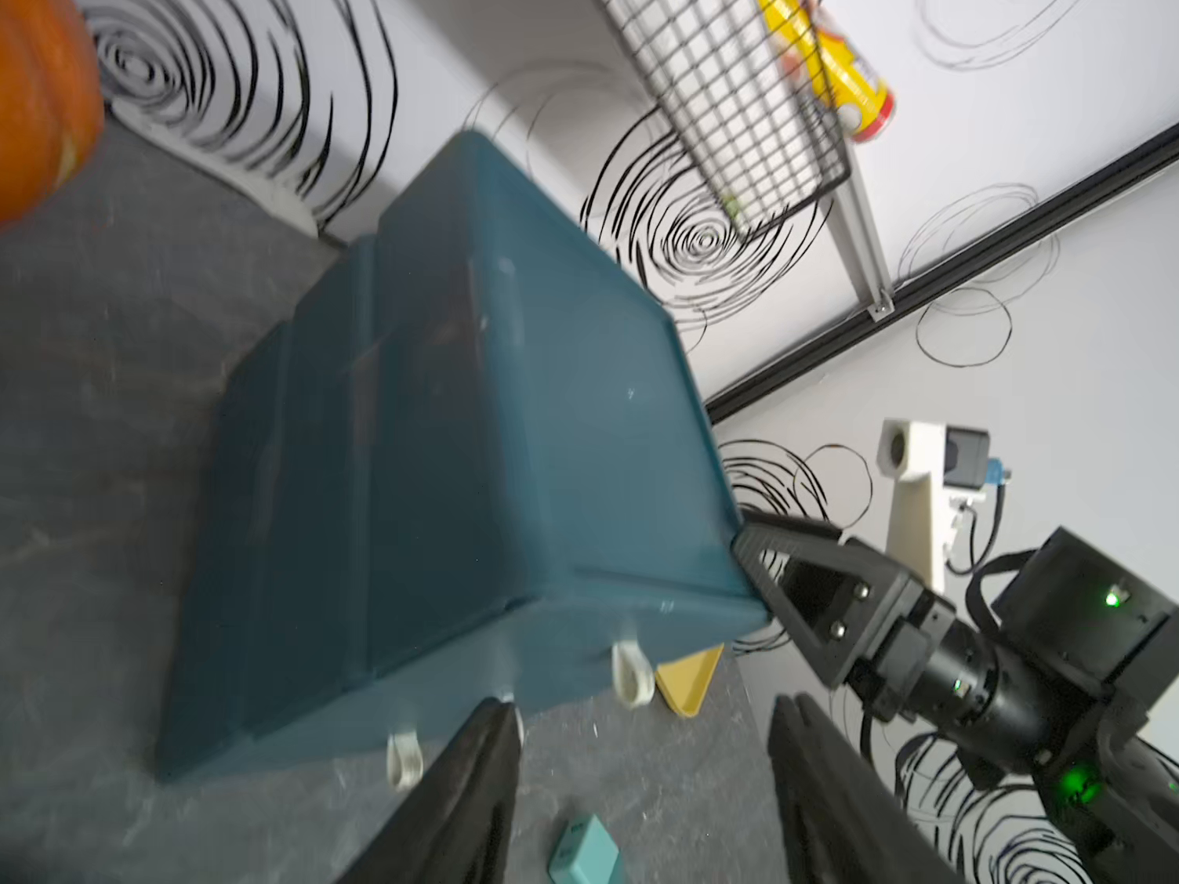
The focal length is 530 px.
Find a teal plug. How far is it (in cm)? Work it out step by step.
Pixel: (583, 852)
Edge pixels: (552, 847), (618, 847)
Size in pixels = 618 − 552 = 66 px
True size ≈ 4.6 cm
Depth = focal length × true size / size in pixels = 530 × 4.6 / 66 = 36.9 cm
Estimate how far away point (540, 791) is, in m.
0.379
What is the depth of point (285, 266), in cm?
40.0
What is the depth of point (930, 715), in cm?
27.4
